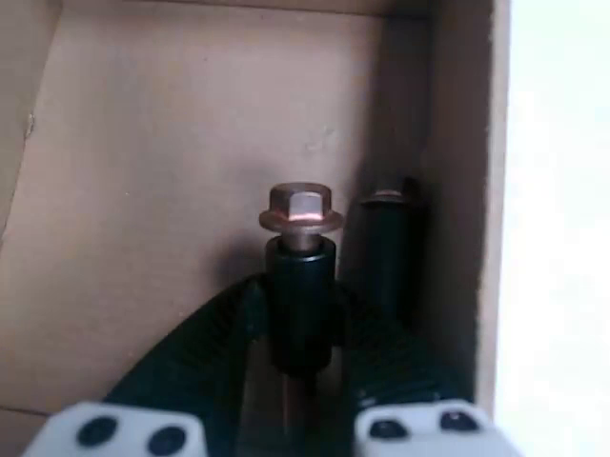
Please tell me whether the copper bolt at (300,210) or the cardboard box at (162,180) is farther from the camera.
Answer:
The cardboard box.
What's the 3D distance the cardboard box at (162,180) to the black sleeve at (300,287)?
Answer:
7.0 cm.
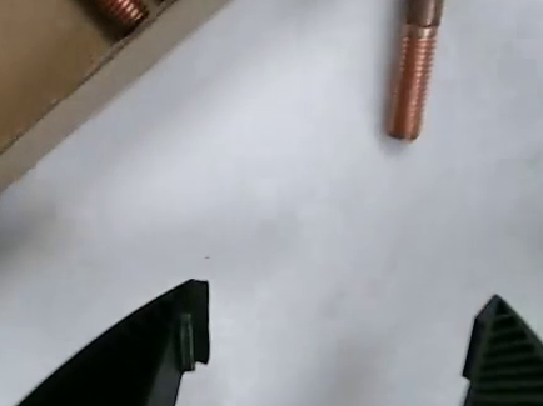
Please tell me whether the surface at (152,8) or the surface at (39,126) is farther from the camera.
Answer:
The surface at (152,8).
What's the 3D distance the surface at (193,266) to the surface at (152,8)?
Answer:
7.6 cm.
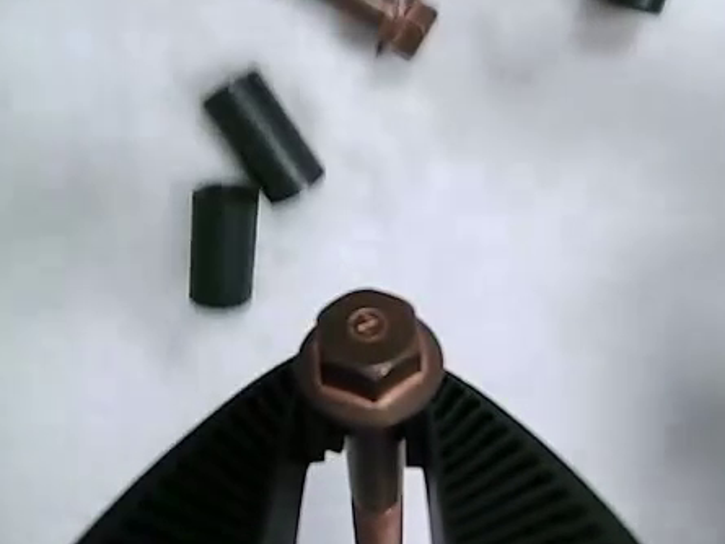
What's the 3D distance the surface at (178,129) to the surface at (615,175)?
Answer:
12.1 cm.
